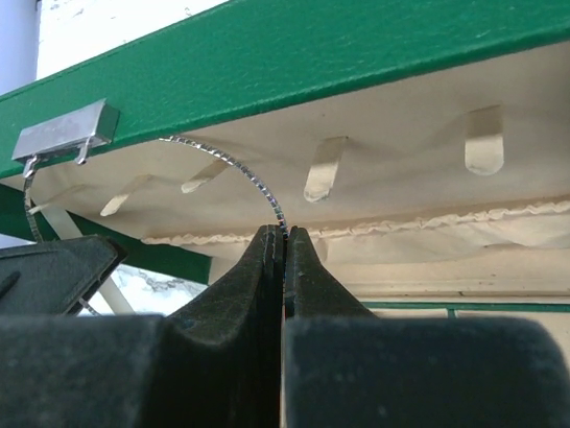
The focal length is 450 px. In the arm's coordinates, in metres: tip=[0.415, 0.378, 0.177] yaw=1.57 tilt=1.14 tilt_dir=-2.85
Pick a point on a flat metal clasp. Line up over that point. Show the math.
Flat metal clasp: at (65, 131)
Spot straight below the gripper: (361, 243)
Offset right in the image ≈ -0.009 m
Offset up in the image ≈ 0.021 m
Image right, in the arm's axes = (cos(yaw), sin(yaw)) = (cos(1.57), sin(1.57)) = (0.001, 1.000)
Image up, in the arm's axes = (-sin(yaw), cos(yaw)) = (-1.000, 0.001)
Move = offset right × image right + offset up × image up = -0.009 × (0.001, 1.000) + 0.021 × (-1.000, 0.001) = (-0.021, -0.009) m
Target = tip + move = (0.415, 0.378) + (-0.021, -0.009) = (0.394, 0.369) m
Length of the move = √((-0.021)² + (-0.009)²) = 0.023 m
Lined up already (within 0.02 m)? 0.023 ≥ 0.02, so no
